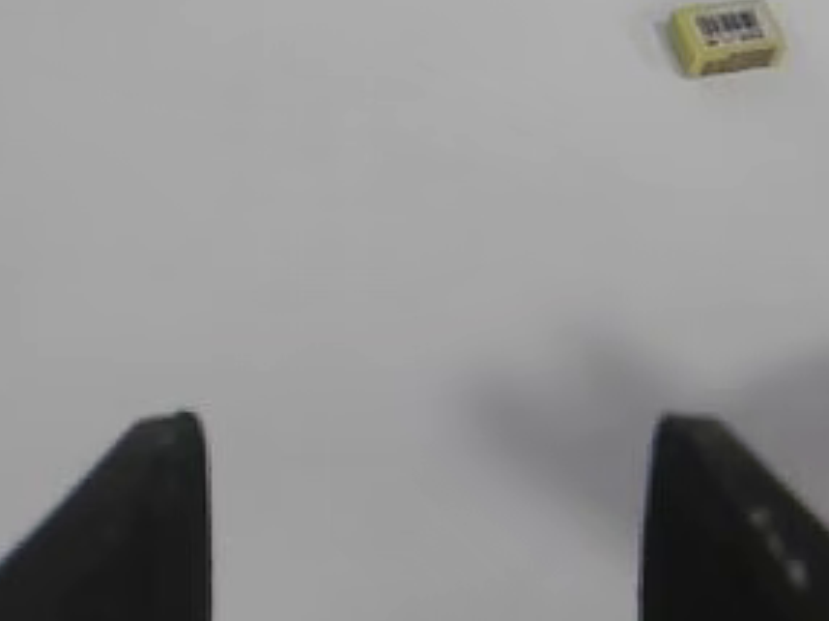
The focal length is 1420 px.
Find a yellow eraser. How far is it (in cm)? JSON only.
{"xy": [731, 36], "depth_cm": 44.6}
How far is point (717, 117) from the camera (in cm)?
44.0
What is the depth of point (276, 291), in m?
0.389
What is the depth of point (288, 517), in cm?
35.1
